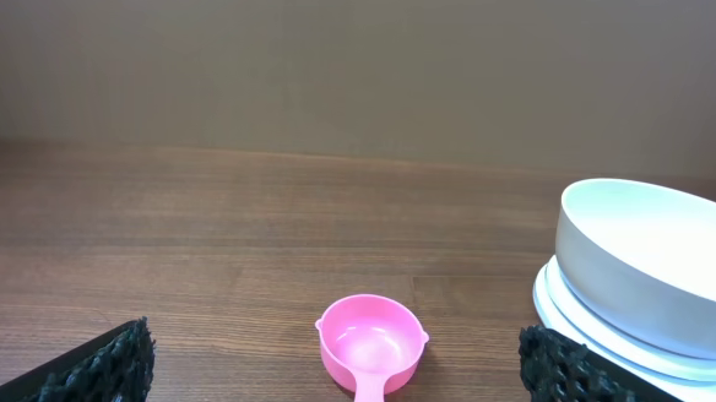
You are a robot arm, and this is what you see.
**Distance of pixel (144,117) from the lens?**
57.7 centimetres

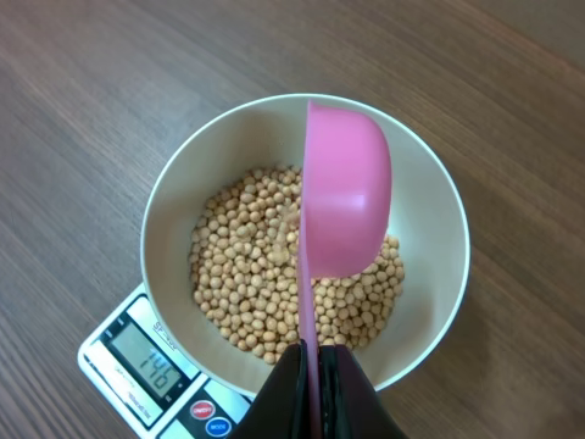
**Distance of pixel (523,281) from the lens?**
28.9 centimetres

